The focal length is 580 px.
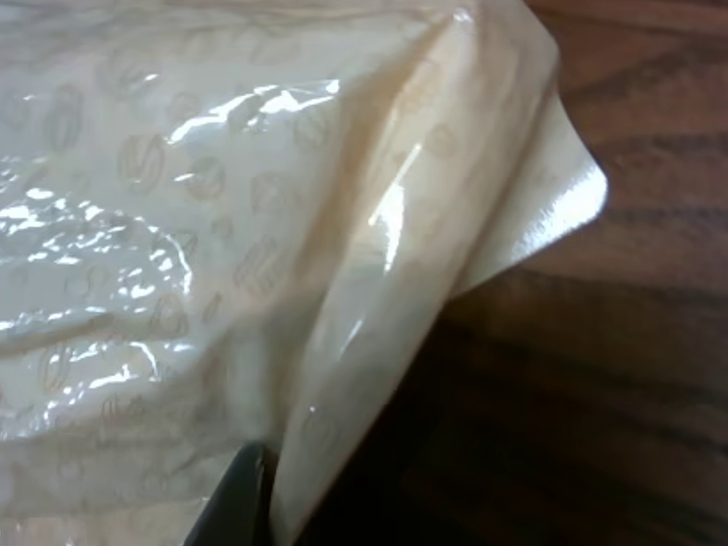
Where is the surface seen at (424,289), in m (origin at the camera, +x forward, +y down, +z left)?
(0.103, 0.003, -0.010)

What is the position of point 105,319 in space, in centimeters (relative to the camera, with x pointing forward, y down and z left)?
(11.3, 1.0, 5.4)

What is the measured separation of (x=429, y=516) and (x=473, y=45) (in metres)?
0.083

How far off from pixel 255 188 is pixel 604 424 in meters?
0.073

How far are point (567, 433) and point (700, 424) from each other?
1.7 cm

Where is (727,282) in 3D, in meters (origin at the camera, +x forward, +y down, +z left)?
(0.093, 0.001, -0.053)

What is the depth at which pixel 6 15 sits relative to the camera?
0.503ft

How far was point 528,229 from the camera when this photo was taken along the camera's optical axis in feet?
0.352

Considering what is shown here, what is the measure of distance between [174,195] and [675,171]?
0.302ft

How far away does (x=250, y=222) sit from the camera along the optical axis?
11.2cm

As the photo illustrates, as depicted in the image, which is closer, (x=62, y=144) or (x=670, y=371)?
(x=670, y=371)

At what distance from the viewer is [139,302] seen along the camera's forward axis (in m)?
0.113

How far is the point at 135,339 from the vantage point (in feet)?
0.365

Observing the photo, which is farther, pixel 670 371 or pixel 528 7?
pixel 528 7

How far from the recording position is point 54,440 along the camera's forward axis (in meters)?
0.109

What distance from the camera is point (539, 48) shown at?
114 millimetres

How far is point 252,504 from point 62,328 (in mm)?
68

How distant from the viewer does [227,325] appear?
0.355ft

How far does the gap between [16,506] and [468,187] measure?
0.112 metres

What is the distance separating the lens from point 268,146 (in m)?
0.114
